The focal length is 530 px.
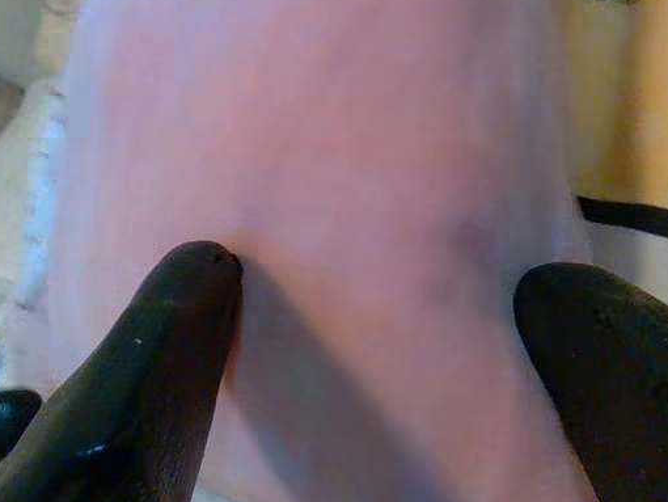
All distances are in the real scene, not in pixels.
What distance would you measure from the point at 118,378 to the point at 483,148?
0.069 meters

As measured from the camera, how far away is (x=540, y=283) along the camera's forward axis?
9.0cm

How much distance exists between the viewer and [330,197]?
9.6cm

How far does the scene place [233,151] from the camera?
104 mm

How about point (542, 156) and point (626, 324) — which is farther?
point (542, 156)

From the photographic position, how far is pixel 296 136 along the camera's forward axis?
0.098 meters

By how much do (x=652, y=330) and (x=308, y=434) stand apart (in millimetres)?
57

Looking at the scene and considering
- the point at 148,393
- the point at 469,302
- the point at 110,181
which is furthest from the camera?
the point at 110,181

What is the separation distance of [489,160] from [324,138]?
30 millimetres

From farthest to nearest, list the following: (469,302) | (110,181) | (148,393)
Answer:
(110,181), (469,302), (148,393)

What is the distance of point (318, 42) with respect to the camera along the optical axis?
98 millimetres

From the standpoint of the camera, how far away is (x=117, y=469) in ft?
0.189

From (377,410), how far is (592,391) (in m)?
0.033

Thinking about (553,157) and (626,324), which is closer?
(626,324)

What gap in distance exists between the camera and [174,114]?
116 millimetres

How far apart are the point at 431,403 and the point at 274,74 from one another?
0.066 metres

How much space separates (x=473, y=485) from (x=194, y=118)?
87mm

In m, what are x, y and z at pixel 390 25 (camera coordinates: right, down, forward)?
(0.010, -0.041, 0.096)

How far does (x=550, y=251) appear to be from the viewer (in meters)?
0.097

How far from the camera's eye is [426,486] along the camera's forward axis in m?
0.088

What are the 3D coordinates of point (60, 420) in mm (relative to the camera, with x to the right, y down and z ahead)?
(-30, 19, 60)

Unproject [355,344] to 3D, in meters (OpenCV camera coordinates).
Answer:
(0.004, 0.016, 0.092)

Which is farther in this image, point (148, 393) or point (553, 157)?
point (553, 157)
